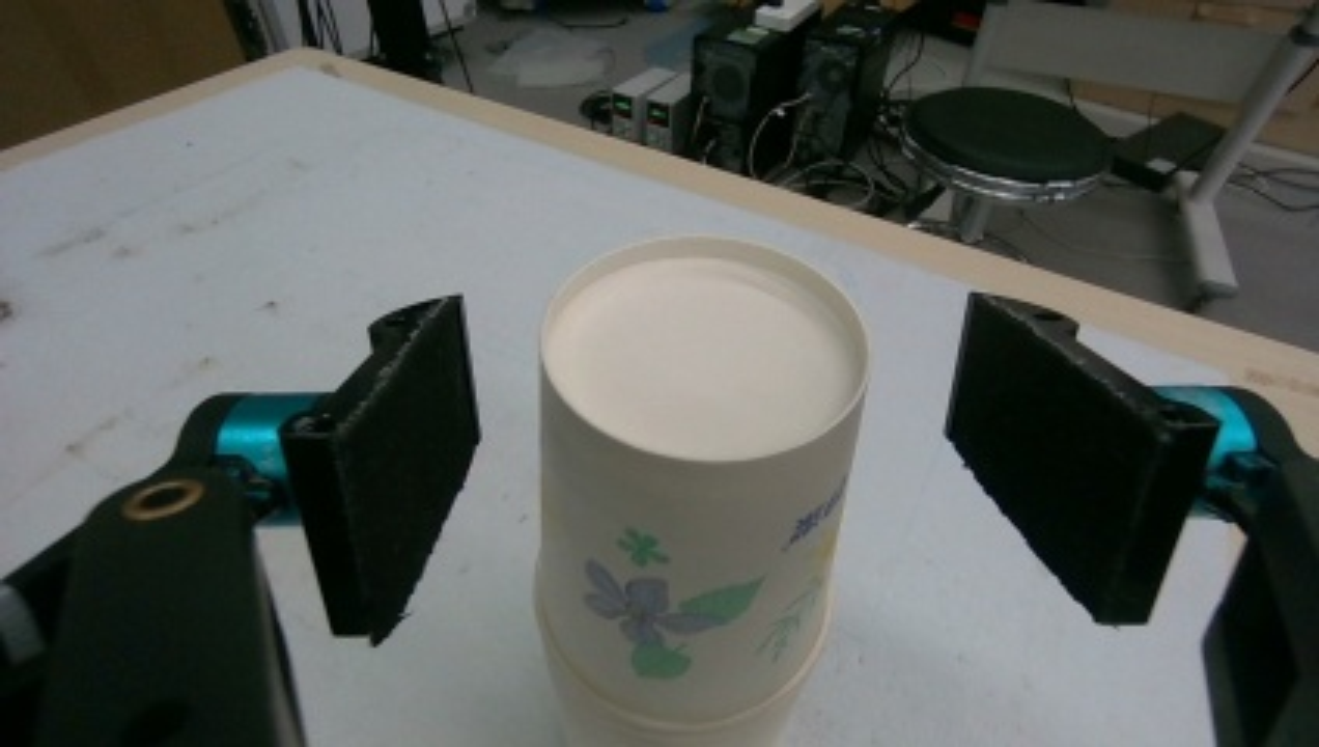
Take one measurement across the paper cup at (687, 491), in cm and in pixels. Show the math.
Real size ≈ 5.2 cm
Endpoints: (542, 488), (843, 495)
Apparent size = √((843 - 542)² + (495 - 488)²) = 301 px
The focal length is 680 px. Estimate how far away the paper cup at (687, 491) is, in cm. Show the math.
Distance = focal length · real size / apparent size = 680 · 5.2 / 301 = 11.7 cm
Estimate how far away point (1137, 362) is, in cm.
37.4
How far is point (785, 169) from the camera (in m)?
1.816
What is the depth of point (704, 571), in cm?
10.8
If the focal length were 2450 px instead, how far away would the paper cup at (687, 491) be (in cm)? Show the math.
Distance = focal length · real size / apparent size = 2450 · 5.2 / 301 = 42.3 cm
